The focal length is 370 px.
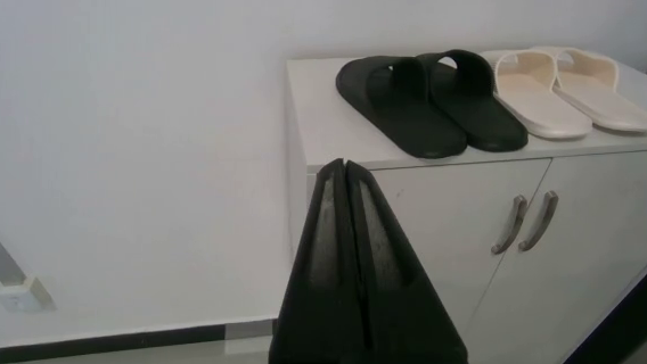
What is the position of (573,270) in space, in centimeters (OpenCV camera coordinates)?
(38.7, 13.7, 57.6)

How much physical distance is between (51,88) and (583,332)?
106.5cm

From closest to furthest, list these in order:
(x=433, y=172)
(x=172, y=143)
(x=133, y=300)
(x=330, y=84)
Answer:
1. (x=433, y=172)
2. (x=330, y=84)
3. (x=172, y=143)
4. (x=133, y=300)

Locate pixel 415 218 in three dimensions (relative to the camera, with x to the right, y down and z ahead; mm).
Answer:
(106, 43, 433)

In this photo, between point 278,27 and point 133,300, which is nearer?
point 278,27

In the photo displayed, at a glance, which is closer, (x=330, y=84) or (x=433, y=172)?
(x=433, y=172)

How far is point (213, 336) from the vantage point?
1022mm

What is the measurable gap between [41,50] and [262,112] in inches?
13.53

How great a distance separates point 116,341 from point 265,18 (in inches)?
36.00

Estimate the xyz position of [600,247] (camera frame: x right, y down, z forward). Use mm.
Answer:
(410, 97, 551)

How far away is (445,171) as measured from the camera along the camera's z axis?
397 millimetres

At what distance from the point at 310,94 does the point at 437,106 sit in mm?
161

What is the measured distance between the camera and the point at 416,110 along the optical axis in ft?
1.412

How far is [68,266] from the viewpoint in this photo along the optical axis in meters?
0.793

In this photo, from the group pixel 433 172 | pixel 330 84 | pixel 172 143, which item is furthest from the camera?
pixel 172 143

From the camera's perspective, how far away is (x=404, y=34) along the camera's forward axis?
0.633 metres

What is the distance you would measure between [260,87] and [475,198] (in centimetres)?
39.4

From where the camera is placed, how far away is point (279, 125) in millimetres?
683

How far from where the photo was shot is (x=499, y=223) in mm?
474

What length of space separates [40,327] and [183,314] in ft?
1.147

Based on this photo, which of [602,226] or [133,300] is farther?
[133,300]

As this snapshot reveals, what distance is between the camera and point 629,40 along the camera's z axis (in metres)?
0.723

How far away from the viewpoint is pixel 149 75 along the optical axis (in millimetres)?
592
